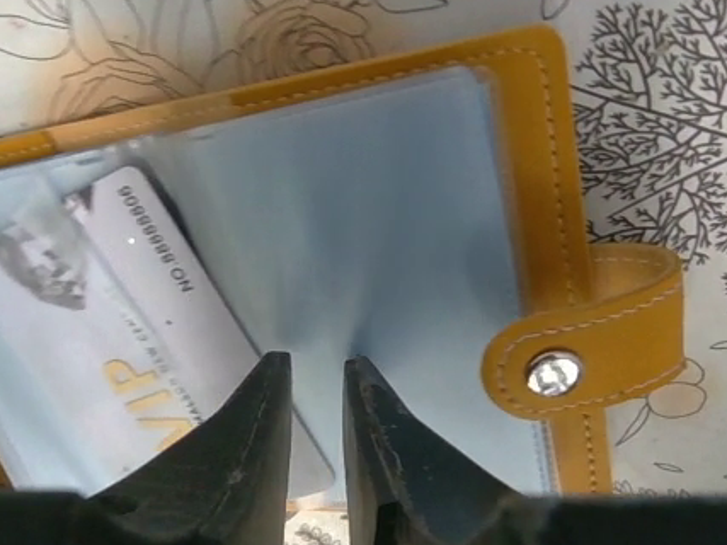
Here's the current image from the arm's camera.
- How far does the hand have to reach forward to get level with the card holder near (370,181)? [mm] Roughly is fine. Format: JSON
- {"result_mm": 20}
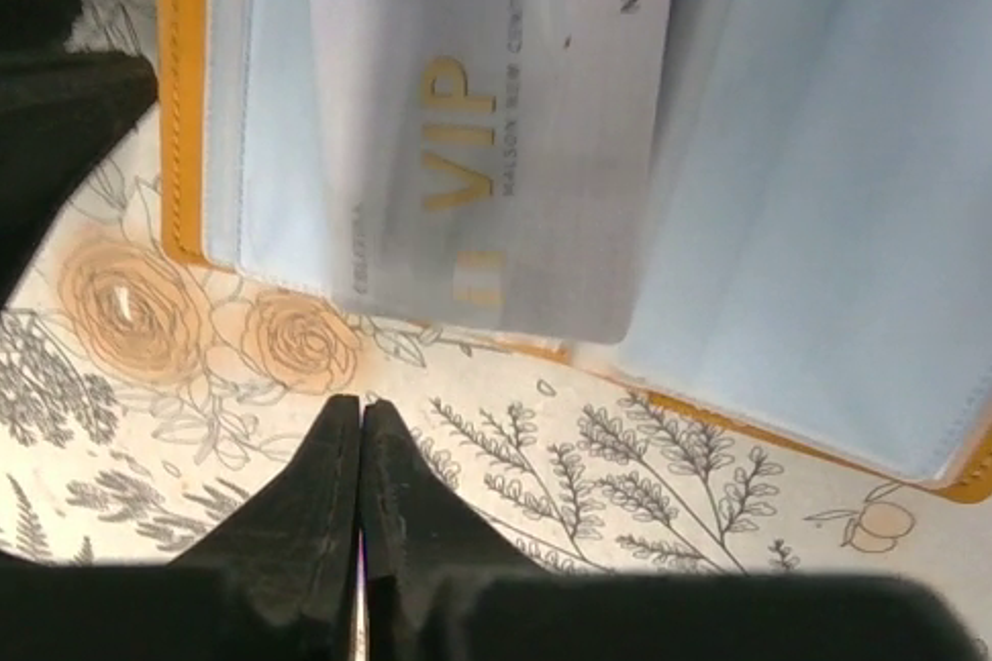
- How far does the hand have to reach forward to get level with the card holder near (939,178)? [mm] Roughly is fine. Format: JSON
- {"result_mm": 20}
